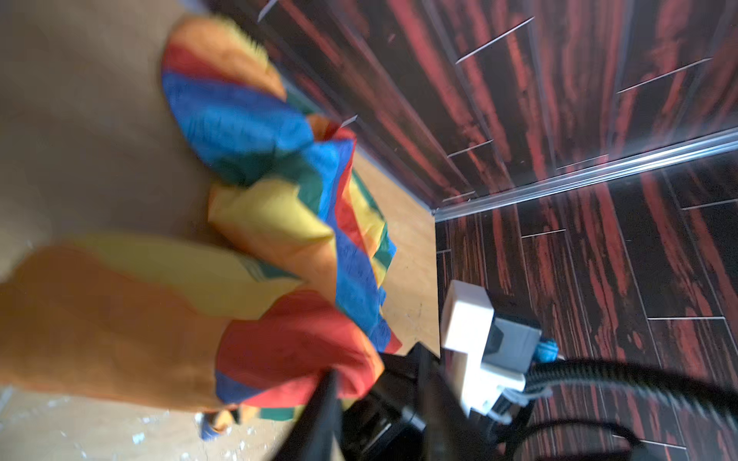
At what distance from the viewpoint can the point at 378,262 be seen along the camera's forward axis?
565 mm

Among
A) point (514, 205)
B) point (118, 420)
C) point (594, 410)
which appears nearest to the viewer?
point (118, 420)

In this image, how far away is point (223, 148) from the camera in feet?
1.011

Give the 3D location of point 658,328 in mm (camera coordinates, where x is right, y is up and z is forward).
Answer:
(608, -191, 562)

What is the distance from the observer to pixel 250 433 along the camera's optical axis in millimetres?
318

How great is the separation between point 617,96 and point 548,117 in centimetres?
10.9

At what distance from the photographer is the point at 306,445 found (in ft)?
0.196

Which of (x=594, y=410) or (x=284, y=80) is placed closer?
(x=284, y=80)

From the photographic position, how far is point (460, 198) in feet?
2.871

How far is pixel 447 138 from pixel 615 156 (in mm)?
446

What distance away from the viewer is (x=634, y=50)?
0.403 meters

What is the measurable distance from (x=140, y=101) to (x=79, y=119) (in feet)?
0.187

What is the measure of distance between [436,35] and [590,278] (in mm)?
649

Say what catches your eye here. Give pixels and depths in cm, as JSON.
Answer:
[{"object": "jacket", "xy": [247, 120], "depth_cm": 30.1}]

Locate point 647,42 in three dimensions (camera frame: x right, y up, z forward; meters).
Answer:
(0.406, 0.274, 0.392)

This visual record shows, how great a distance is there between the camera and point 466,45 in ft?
1.313

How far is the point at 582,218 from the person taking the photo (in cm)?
70.4

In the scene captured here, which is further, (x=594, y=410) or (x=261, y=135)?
(x=594, y=410)
